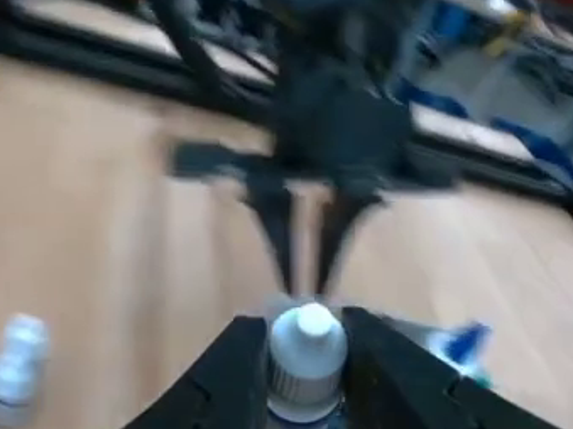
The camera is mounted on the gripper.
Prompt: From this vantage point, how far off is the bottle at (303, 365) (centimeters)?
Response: 9.4

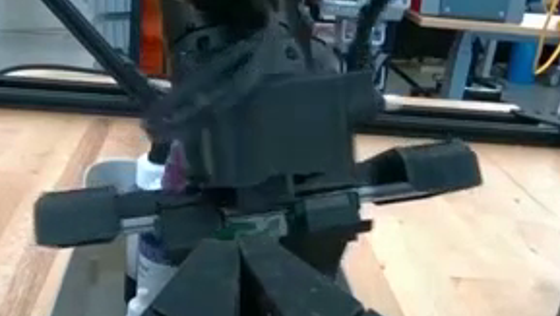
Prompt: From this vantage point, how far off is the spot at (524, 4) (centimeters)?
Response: 231.9

